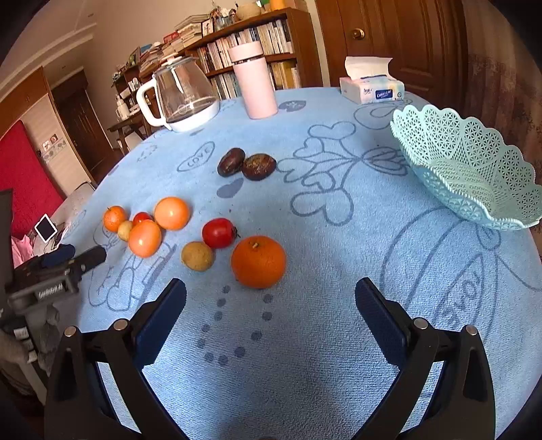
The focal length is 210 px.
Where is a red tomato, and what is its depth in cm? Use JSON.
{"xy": [219, 233], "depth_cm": 17.2}
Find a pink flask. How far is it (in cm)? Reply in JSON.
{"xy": [255, 83], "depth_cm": 32.8}
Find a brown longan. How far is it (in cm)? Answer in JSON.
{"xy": [198, 256], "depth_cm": 16.2}
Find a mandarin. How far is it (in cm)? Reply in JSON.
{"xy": [114, 218], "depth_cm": 22.9}
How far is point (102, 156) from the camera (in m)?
3.557
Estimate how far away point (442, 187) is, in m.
0.113
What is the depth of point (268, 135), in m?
0.314
